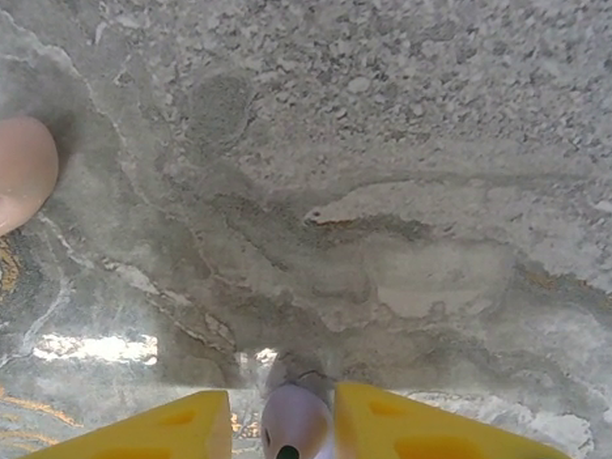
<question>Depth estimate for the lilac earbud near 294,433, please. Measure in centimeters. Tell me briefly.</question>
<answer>In camera coordinates, the lilac earbud near 294,433 has a depth of 9 cm.</answer>
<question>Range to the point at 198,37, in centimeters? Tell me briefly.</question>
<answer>The camera is separated from the point at 198,37 by 8 cm.</answer>
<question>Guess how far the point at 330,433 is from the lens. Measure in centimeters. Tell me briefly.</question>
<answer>The point at 330,433 lies at roughly 10 cm from the camera.</answer>
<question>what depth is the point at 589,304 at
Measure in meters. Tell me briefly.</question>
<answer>Along the camera's viewing axis, the point at 589,304 is 0.10 m out.</answer>
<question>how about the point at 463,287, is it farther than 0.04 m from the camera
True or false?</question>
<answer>True</answer>
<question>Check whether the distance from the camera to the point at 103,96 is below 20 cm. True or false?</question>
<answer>True</answer>
